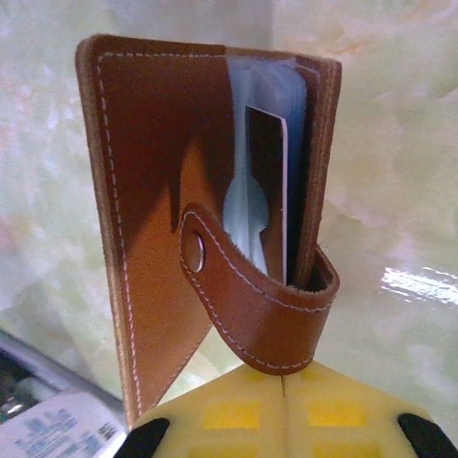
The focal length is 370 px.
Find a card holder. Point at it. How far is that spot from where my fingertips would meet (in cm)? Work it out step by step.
Where the fingertips would meet: at (283, 375), depth ≈ 9.3 cm
Card holder: at (156, 97), depth ≈ 8.5 cm
Forward = object depth − fingertip depth = 8.5 − 9.3 = -0.8 cm
Right of the fingertips ≈ -2.9 cm
Down from the fingertips ≈ -6.7 cm
Distance = √(forward² + right² + down²) = √((-0.8)² + (-2.9)² + (-6.7)²) = 7.3 cm
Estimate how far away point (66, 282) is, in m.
0.24
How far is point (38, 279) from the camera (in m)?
0.26
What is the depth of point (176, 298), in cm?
11.0
